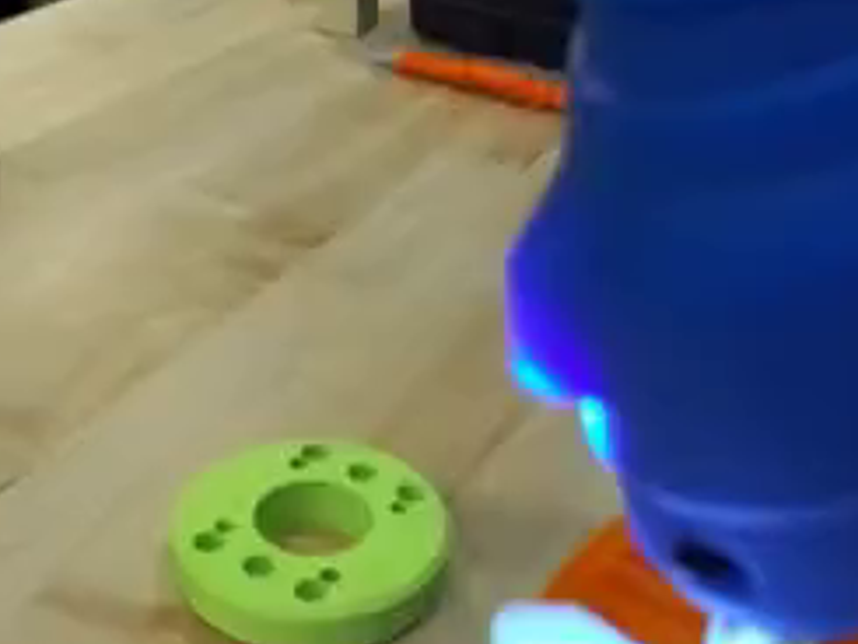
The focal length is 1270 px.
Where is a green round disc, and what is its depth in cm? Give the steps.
Location: (313, 533)
Edges: (173, 549), (446, 549)
Span in pixels = 446 - 173 = 273 px
Actual span ≈ 8.5 cm
Depth = focal length * actual span / span in pixels = 1270 * 8.5 / 273 = 39.5 cm
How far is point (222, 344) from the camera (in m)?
0.524
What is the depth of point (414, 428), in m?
0.486
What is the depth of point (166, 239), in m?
0.594
